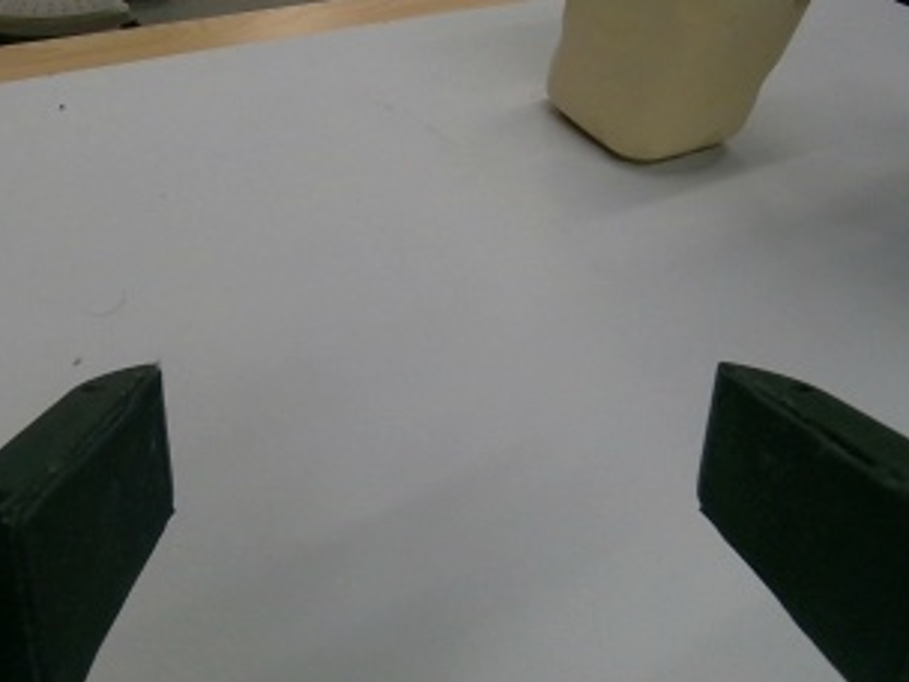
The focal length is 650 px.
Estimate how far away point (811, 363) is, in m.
0.231
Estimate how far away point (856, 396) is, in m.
0.221
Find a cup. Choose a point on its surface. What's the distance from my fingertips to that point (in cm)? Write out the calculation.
Where the fingertips would meet: pixel (427, 396), depth ≈ 11.2 cm
Cup: pixel (665, 73), depth ≈ 27.2 cm
Ahead = object depth - fingertip depth = 27.2 - 11.2 = 16.0 cm
Right of the fingertips ≈ 11.6 cm
Down from the fingertips ≈ -12.7 cm
Straight-line distance = √(ahead² + right² + down²) = √(16.0² + 11.6² + (-12.7)²) = 23.5 cm
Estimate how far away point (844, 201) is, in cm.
30.2
